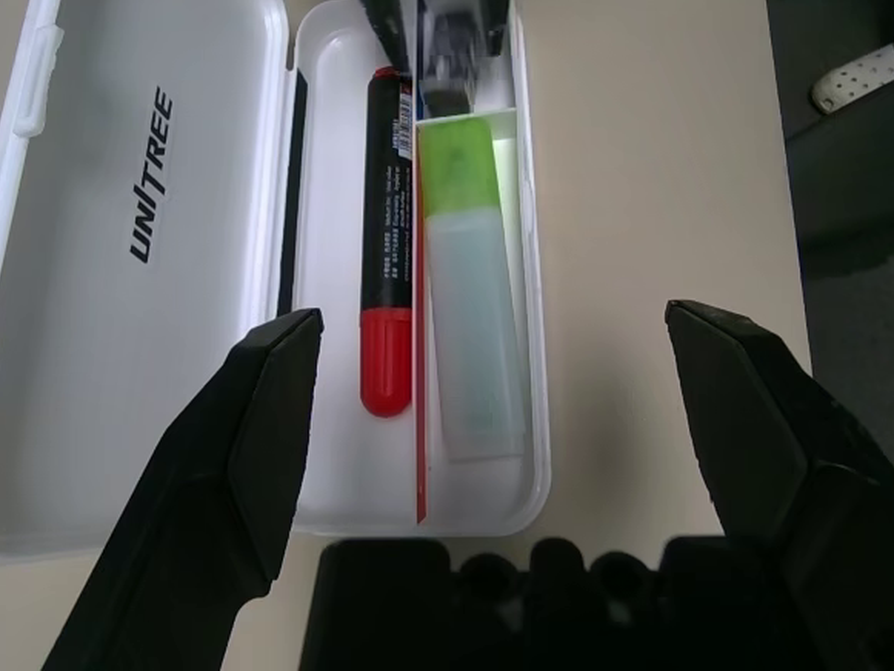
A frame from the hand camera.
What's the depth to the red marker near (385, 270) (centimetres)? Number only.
19.4

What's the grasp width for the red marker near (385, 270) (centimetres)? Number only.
1.6

